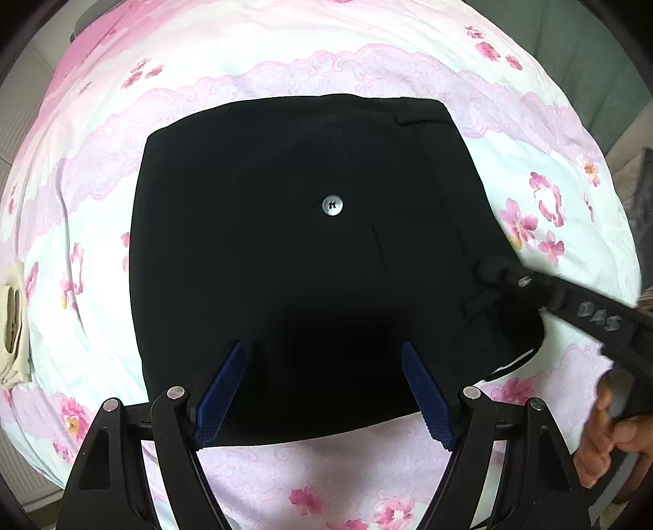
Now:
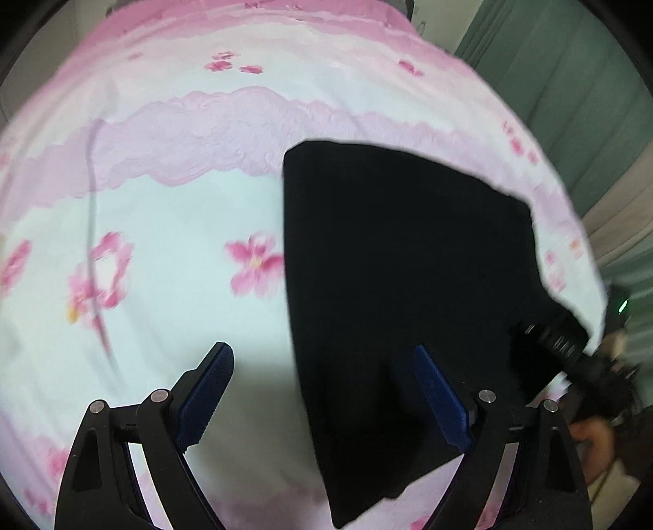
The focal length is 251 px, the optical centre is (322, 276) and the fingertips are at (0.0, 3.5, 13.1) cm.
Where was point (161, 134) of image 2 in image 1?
[93, 160]
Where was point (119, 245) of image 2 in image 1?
[78, 251]
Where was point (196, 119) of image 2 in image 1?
[111, 140]
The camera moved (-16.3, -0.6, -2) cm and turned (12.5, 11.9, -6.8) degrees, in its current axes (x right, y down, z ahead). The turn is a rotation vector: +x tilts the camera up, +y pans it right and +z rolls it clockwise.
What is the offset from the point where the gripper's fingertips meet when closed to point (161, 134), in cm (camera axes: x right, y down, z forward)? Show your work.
Same point in image 1: (93, 160)
Lens distortion: too large to triangulate
Estimated depth ≈ 19.2 cm
Right of the camera ≈ -17.0 cm
Down from the camera ≈ -15.0 cm
Offset = (right, down, depth) − fingertips = (-17.0, -15.0, 19.2) − (0.0, 3.5, 13.1) = (-17.0, -18.5, 6.1) cm
Would the fingertips close on that exact spot? no
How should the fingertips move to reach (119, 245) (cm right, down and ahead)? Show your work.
Same point in image 1: (78, 251)
Lens distortion: too large to triangulate
Estimated depth ≈ 15.9 cm
Right of the camera ≈ -17.1 cm
Down from the camera ≈ -2.6 cm
Offset = (right, down, depth) − fingertips = (-17.1, -2.6, 15.9) − (0.0, 3.5, 13.1) = (-17.1, -6.1, 2.8) cm
Would the fingertips close on that exact spot? no
